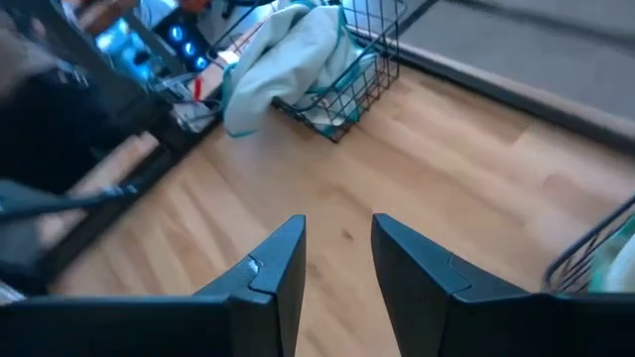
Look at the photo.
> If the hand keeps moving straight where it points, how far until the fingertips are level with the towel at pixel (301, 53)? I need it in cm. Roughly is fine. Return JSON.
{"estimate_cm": 39}
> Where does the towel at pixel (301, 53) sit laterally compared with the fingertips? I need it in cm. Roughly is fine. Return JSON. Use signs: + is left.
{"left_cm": 3}
